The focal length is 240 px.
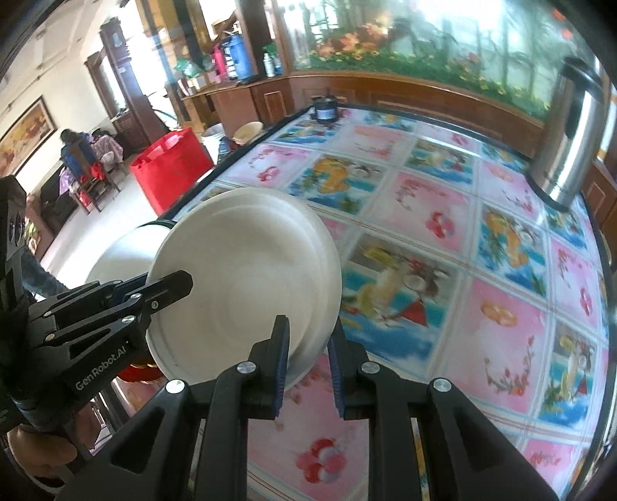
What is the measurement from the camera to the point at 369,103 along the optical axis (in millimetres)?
1018

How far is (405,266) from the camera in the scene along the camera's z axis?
0.244m

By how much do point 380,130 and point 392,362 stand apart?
1.467 ft

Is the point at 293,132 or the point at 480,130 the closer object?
the point at 293,132

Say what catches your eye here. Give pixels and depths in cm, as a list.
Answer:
- plate (239, 297): 16.3 cm

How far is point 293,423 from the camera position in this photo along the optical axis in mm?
172

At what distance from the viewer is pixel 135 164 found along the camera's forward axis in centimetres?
58.6

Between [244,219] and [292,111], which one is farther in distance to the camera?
[292,111]

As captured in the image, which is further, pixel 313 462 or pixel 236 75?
pixel 236 75

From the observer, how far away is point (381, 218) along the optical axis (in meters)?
0.289

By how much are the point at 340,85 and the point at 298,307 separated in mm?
1309

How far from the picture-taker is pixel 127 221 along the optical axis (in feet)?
5.772

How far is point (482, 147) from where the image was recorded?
36.5 cm

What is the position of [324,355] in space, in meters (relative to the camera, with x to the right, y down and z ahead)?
(0.017, 0.086, 0.206)

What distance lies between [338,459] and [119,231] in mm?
2388

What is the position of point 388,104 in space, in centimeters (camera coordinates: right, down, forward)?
(41.8, -80.3, 96.9)

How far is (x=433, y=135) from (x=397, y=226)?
0.984 ft

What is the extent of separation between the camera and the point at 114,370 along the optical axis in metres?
0.070
